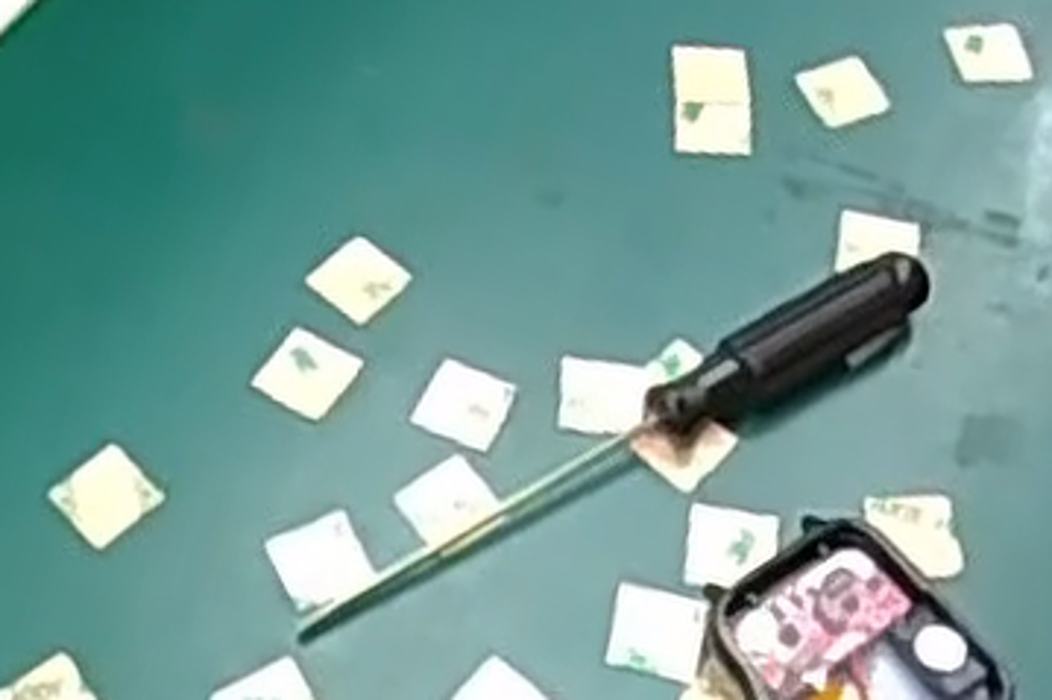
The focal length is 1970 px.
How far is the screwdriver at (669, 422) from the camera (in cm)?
35.4
